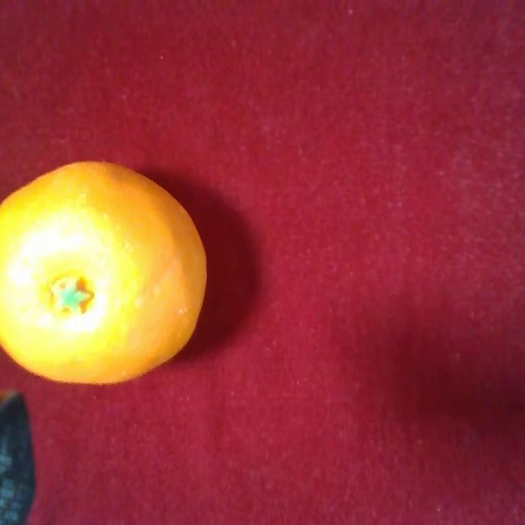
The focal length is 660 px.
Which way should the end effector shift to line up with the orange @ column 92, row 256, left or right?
Left.
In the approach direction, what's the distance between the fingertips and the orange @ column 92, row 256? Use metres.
0.090 m.
